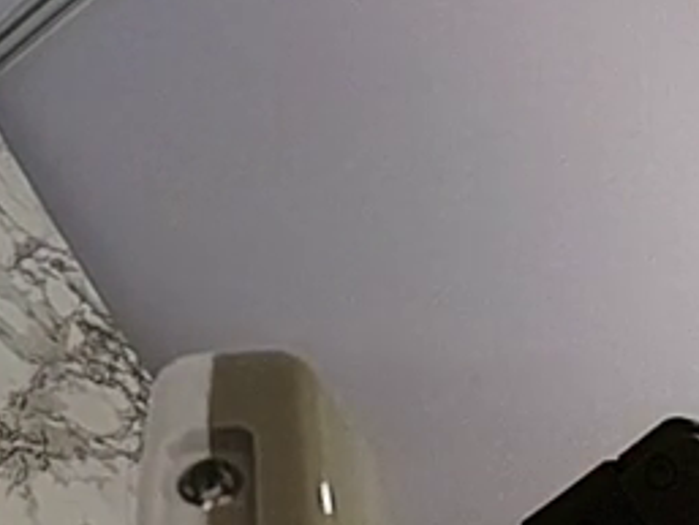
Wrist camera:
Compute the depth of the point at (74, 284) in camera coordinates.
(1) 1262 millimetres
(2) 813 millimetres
(2) 813 millimetres
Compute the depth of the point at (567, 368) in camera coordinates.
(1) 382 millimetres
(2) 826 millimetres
(2) 826 millimetres
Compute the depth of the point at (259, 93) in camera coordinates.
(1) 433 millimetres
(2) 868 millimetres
(2) 868 millimetres
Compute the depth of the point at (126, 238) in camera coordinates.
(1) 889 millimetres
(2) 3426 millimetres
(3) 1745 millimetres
(1) 889 millimetres
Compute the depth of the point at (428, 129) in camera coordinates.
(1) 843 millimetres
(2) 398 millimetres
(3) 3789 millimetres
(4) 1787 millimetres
(1) 843 millimetres
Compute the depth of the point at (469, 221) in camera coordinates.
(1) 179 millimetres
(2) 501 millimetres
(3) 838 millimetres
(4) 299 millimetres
(3) 838 millimetres
